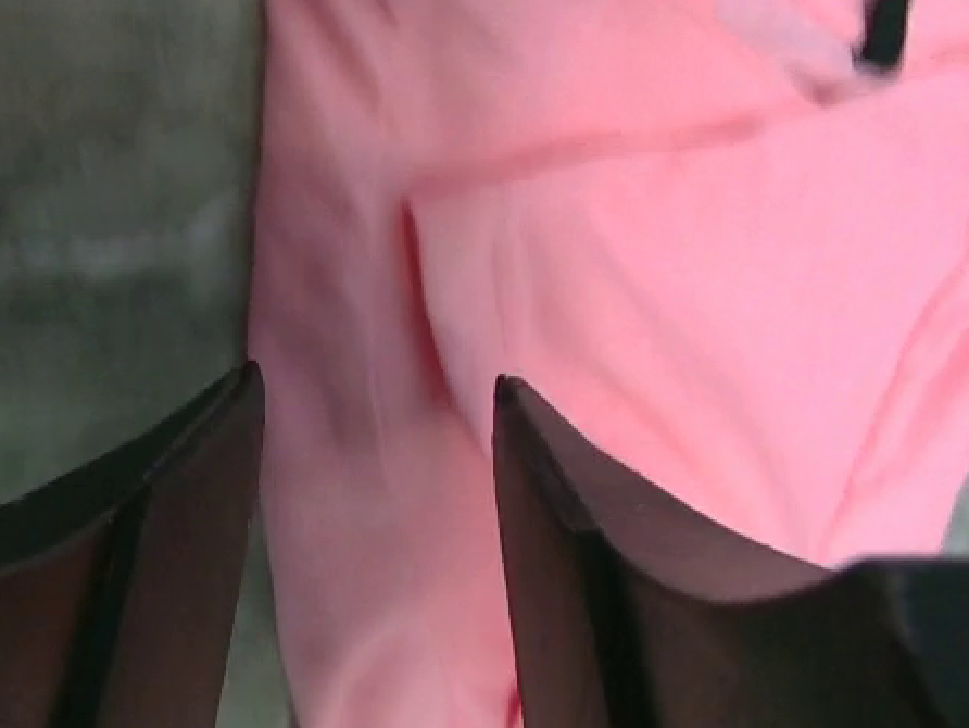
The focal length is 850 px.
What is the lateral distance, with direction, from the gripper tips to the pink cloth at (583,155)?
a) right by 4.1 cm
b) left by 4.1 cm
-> a) right by 4.1 cm
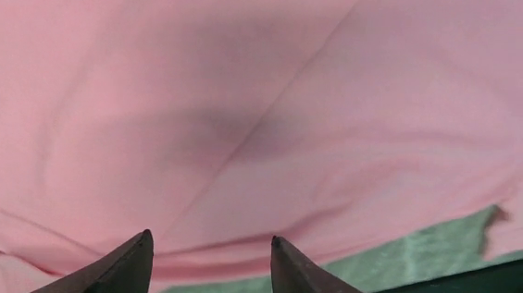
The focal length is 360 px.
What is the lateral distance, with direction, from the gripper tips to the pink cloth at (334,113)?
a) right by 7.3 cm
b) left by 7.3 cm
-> a) right by 7.3 cm
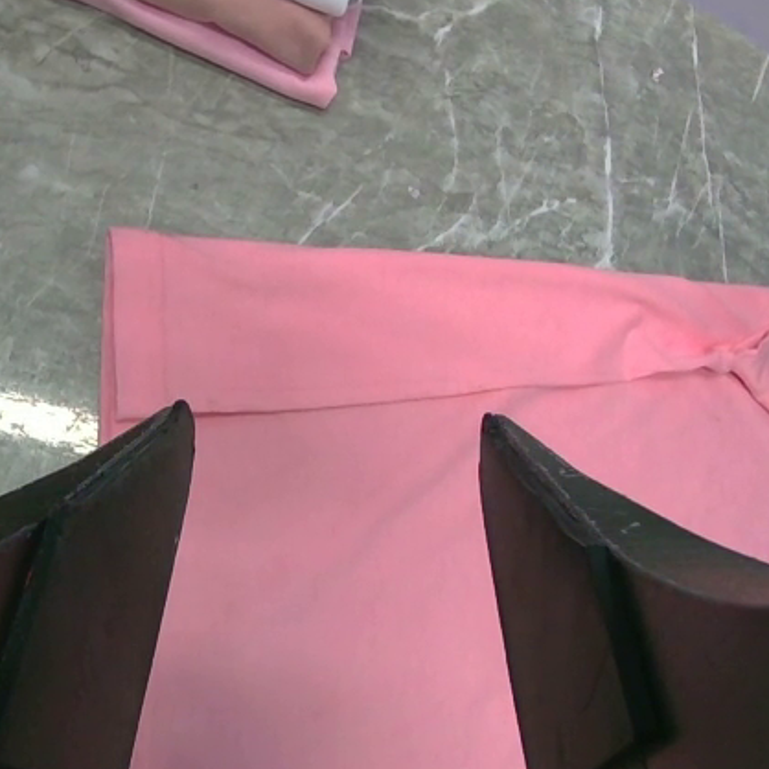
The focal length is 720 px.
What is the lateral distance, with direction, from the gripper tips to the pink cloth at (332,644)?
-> left by 0.9 cm
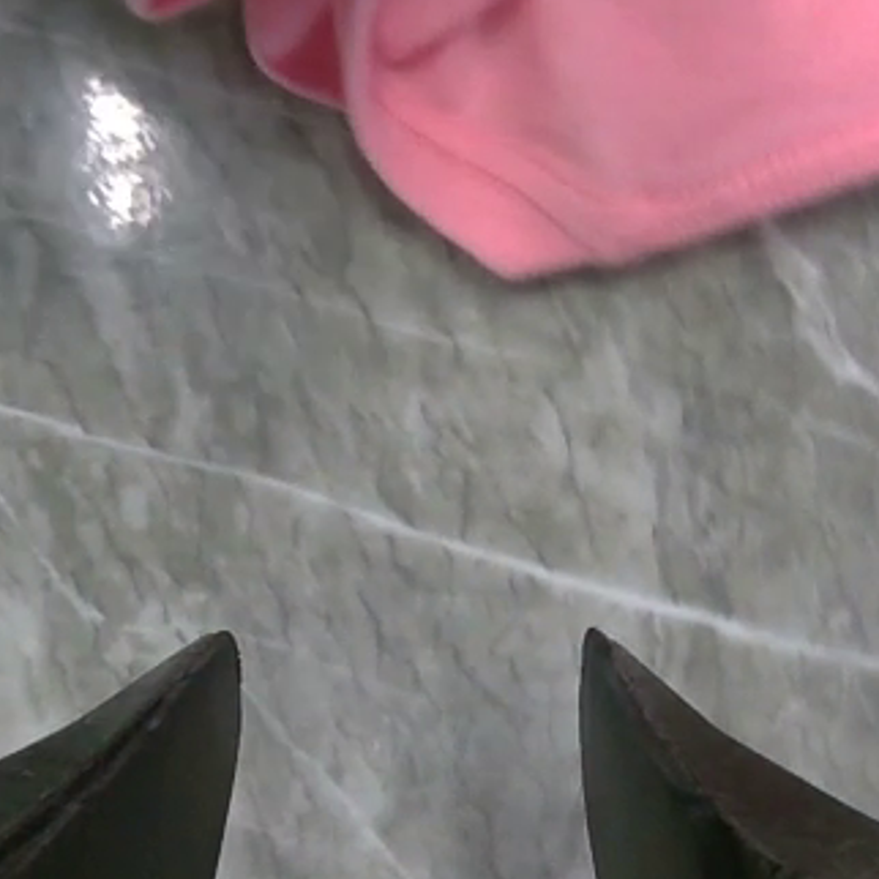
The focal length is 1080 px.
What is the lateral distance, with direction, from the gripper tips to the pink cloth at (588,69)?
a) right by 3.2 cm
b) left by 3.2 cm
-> a) right by 3.2 cm
